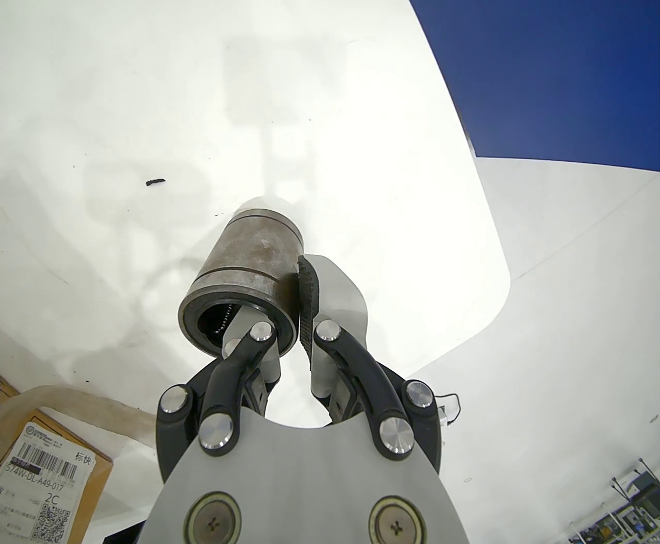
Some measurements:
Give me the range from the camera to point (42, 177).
The camera is 19 centimetres from point (42, 177).
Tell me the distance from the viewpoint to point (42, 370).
Approximately 23 centimetres.
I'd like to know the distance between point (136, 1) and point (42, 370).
I get 35 centimetres.
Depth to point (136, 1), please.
17 centimetres.
